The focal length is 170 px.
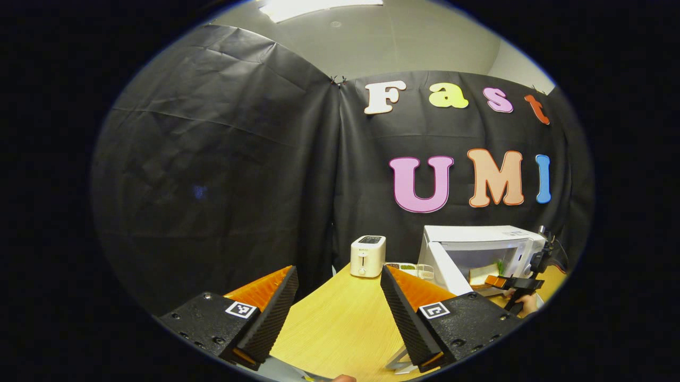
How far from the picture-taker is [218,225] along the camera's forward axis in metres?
0.376

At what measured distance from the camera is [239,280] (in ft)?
1.309

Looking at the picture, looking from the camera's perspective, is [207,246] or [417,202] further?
[417,202]

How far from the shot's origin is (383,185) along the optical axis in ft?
2.660

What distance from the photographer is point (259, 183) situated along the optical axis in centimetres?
50.7

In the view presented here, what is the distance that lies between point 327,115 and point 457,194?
32.02 inches

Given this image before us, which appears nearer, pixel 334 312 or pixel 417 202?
pixel 334 312

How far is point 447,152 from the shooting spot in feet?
2.131

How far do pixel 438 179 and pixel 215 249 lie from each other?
34.83 inches

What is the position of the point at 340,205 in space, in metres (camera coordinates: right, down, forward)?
(0.004, 0.068, 0.876)

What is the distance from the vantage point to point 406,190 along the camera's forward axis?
750 millimetres

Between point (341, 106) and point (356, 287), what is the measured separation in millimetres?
1126

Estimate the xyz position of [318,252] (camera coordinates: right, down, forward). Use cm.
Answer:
(-10.1, 32.3, 77.2)

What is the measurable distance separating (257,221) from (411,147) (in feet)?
2.467

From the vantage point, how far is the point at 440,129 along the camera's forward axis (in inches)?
26.38

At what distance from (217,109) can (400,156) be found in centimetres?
79.3

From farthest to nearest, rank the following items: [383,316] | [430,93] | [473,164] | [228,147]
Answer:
[430,93] → [473,164] → [228,147] → [383,316]

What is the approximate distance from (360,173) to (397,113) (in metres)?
0.438

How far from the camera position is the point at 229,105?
38.2cm

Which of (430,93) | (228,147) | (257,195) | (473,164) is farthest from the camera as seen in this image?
(430,93)

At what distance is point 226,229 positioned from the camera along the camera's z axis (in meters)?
0.395

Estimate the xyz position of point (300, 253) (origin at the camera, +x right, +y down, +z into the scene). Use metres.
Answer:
(-0.164, 0.283, 0.660)

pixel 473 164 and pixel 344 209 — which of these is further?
pixel 344 209
